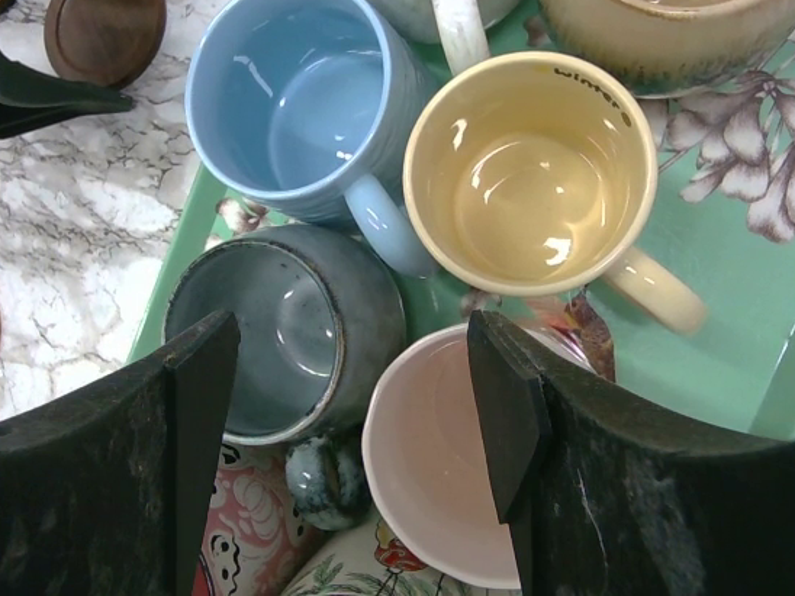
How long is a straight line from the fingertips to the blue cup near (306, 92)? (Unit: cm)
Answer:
About 18.7 cm.
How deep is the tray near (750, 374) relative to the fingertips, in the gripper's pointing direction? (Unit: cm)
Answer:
About 3.3 cm.
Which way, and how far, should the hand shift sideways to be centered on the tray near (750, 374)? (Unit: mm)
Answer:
Right by 171 mm.
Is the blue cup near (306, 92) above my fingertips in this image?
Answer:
Yes.
